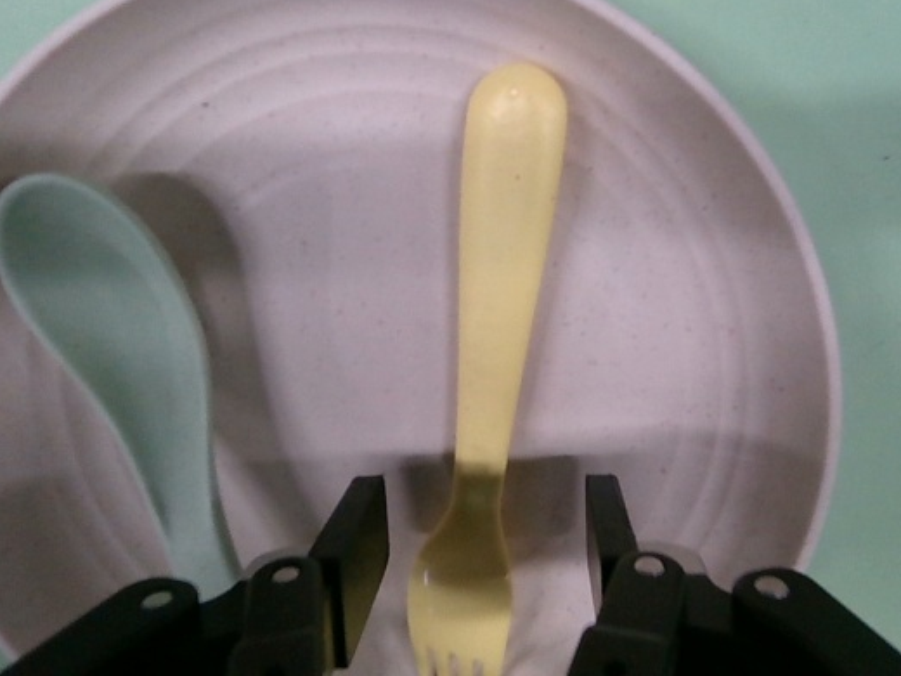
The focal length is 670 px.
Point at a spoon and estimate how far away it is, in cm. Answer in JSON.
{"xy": [87, 276], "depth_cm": 14.2}
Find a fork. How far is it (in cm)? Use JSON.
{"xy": [461, 598], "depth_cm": 15.6}
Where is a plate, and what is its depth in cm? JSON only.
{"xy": [265, 94], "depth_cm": 14.7}
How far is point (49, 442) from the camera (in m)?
0.15
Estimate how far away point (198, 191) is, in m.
0.15
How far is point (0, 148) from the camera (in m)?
0.14
